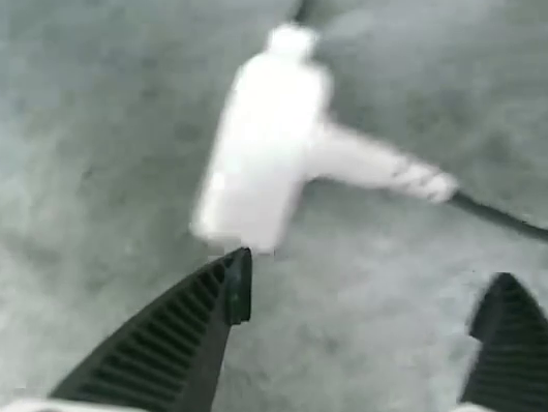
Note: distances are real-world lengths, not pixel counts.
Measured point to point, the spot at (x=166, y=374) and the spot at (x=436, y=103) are 98 mm apart.
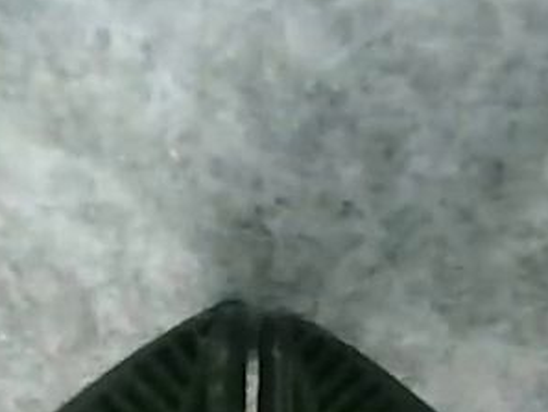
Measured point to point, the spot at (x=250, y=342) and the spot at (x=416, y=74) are 45 mm apart.
